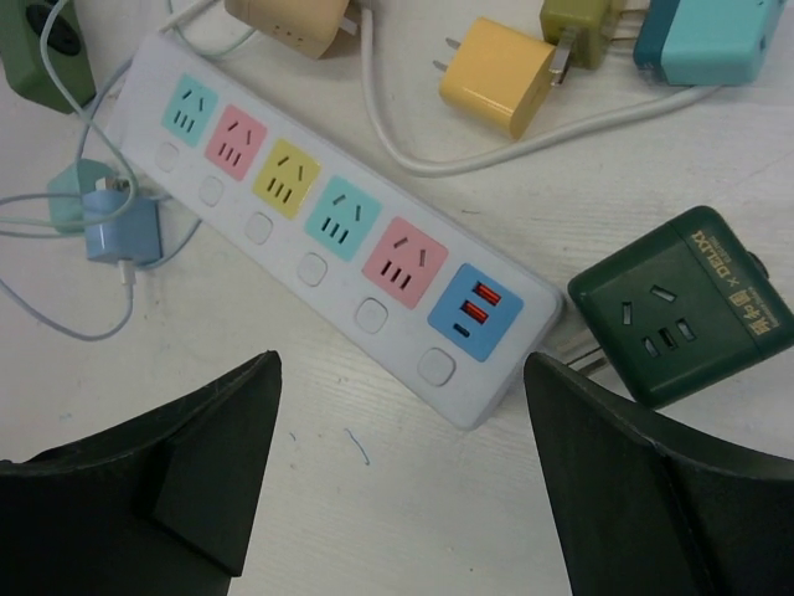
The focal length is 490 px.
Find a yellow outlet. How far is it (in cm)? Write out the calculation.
Position in the image: (285, 180)
Edges: (272, 205), (302, 150)
Size in pixels = √((302 − 272)² + (205 − 150)²) = 63 px
Physical size ≈ 3.3 cm
Depth = focal length × physical size ÷ size in pixels = 490 × 3.3 ÷ 63 = 25.7 cm
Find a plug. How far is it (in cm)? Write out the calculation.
Position in the image: (682, 309)
Edges: (642, 238), (724, 377)
Size in pixels = √((724 − 642)² + (377 − 238)²) = 161 px
Physical size ≈ 5.3 cm
Depth = focal length × physical size ÷ size in pixels = 490 × 5.3 ÷ 161 = 16.1 cm
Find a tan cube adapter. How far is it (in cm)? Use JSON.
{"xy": [307, 25], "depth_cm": 24.0}
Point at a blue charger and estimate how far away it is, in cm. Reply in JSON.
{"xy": [692, 42], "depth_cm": 18.6}
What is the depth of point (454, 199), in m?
0.257
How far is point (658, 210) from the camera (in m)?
0.220
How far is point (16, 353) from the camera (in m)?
0.401
